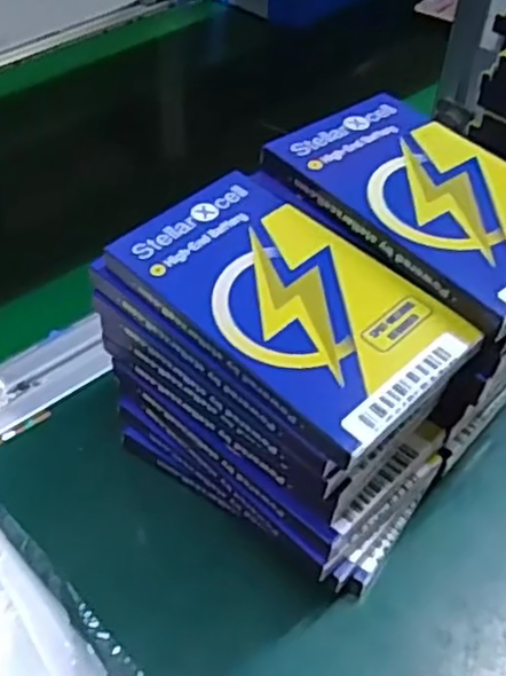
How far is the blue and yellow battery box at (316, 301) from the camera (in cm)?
31.0
